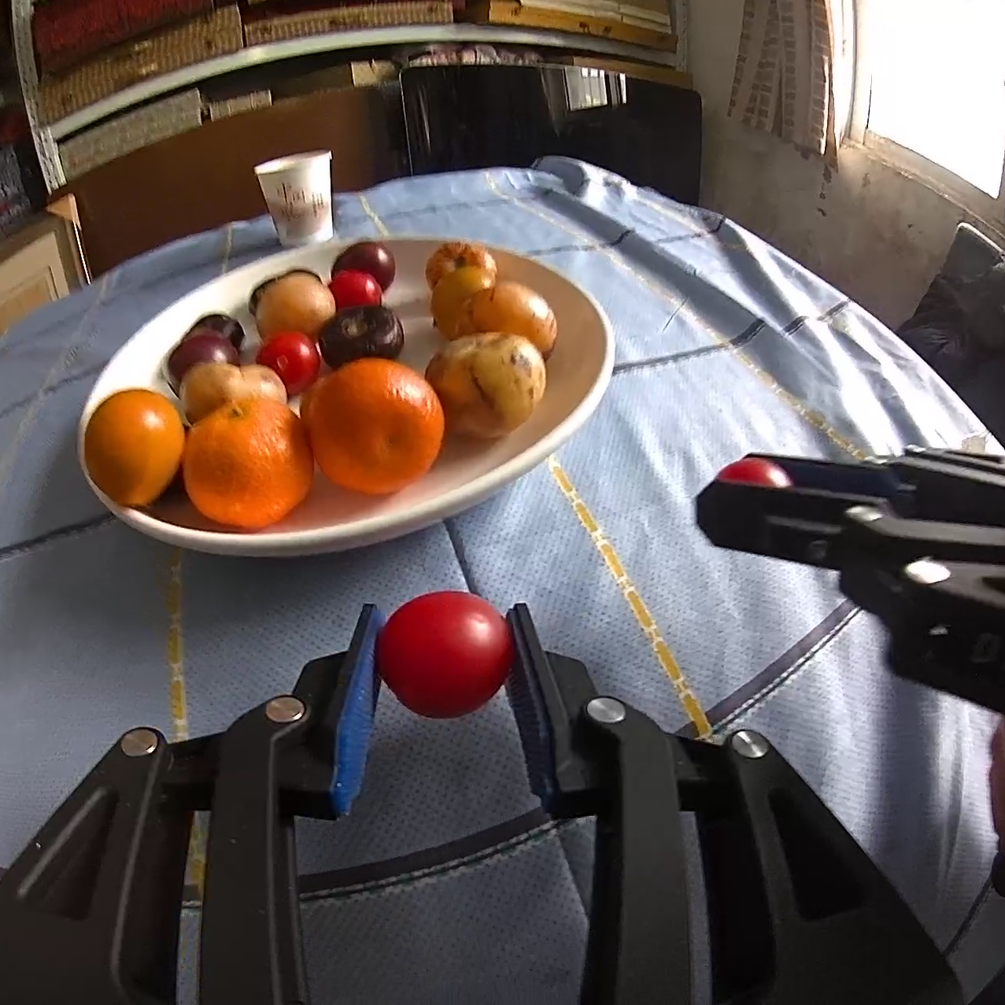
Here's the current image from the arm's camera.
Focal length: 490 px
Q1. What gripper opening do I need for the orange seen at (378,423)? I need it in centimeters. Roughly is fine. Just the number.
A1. 4

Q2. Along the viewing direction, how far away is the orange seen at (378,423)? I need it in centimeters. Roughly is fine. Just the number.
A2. 15

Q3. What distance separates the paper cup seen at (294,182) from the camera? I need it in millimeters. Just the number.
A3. 350

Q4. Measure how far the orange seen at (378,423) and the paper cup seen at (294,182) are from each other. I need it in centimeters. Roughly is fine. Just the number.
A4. 35

